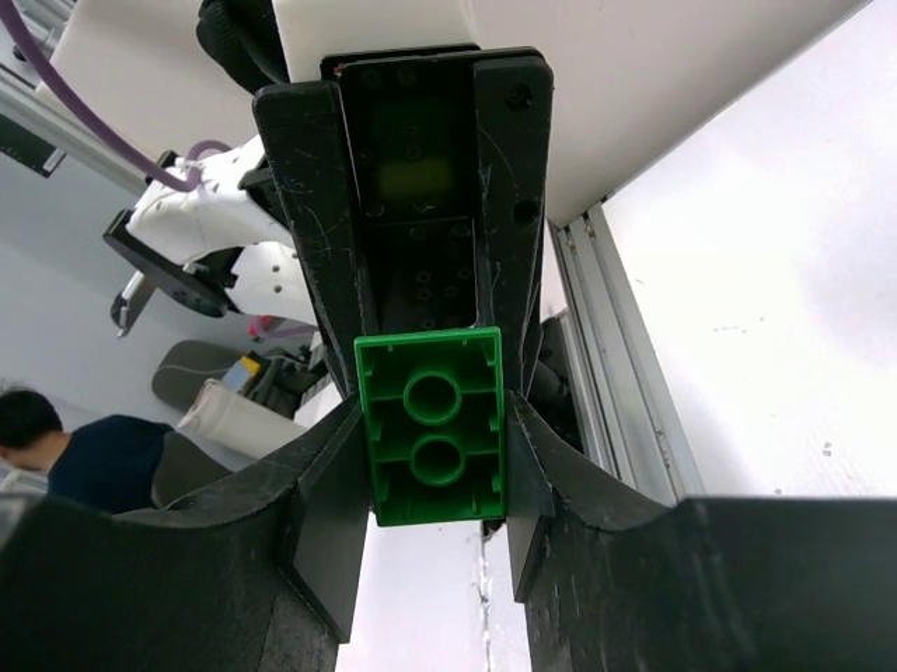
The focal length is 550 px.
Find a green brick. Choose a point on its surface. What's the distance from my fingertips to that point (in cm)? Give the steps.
Where the fingertips would meet: at (439, 402), depth ≈ 14.9 cm
Green brick: at (430, 385), depth ≈ 12.6 cm
Forward = object depth - fingertip depth = 12.6 - 14.9 = -2.3 cm
Right of the fingertips ≈ -0.1 cm
Down from the fingertips ≈ -0.7 cm
Distance = sqrt(forward^2 + right^2 + down^2) = sqrt((-2.3)^2 + (-0.1)^2 + (-0.7)^2) = 2.4 cm
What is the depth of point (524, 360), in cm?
19.9
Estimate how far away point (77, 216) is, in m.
2.33
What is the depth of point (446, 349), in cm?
12.2
